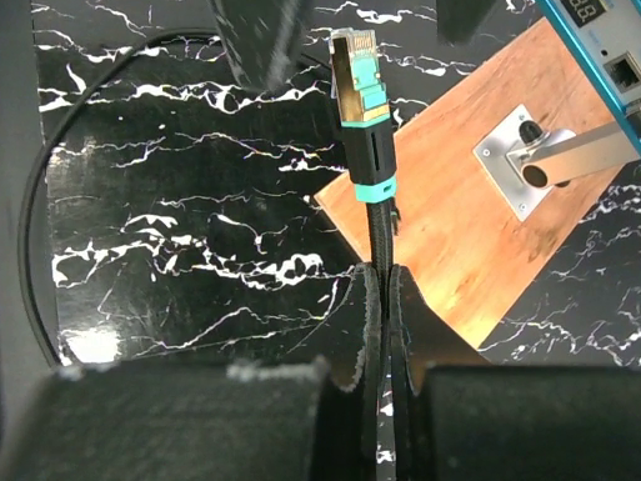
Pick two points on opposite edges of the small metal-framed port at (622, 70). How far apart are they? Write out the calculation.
Actual size ~ 1.5 cm
Opposite edges: (616, 57), (632, 87)
Size in pixels = sqrt((632 - 616)**2 + (87 - 57)**2) = 34 px
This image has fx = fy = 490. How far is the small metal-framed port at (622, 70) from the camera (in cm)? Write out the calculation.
Distance from the camera = focal length * actual size / size in pixels = 490 * 1.5 / 34 = 21.6 cm
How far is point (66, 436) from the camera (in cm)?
3.1
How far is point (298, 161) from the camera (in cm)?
44.6
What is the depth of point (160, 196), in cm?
38.7
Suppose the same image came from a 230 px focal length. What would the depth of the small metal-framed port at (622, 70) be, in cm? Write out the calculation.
Distance from the camera = focal length * actual size / size in pixels = 230 * 1.5 / 34 = 10.1 cm
